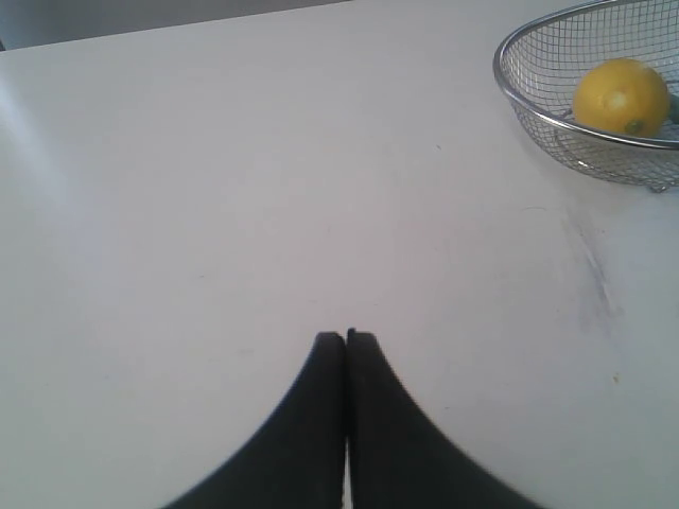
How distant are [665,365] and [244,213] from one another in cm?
25.7

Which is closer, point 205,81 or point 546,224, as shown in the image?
point 546,224

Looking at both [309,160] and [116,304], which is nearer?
[116,304]

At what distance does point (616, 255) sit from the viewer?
0.302m

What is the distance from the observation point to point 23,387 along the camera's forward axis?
0.272m

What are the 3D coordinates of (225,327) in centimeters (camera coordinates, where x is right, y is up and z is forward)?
(-6.2, -5.3, 28.7)

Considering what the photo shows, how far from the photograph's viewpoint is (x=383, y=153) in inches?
15.87

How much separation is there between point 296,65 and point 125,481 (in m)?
0.424

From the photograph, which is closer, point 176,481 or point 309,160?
point 176,481

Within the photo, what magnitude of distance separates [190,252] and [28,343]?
0.101 m

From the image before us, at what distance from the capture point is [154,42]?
63.2 cm

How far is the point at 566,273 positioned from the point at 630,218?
6.7 cm

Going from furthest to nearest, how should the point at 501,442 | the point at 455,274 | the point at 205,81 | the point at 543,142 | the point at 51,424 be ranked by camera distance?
the point at 205,81
the point at 543,142
the point at 455,274
the point at 51,424
the point at 501,442

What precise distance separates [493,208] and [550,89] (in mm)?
143

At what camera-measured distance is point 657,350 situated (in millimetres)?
252

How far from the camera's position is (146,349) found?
0.924 feet

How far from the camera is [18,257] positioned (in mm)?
350

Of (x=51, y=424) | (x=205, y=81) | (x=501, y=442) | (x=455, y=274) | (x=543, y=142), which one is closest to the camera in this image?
(x=501, y=442)

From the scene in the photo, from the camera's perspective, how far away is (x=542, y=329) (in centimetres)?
26.6

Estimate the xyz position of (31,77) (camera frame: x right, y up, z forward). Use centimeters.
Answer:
(-33.9, 16.9, 58.3)

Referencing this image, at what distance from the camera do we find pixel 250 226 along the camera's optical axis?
0.349m

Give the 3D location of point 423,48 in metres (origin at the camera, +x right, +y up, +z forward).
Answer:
(0.088, 0.188, 0.540)

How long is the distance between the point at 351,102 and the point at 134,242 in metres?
0.227
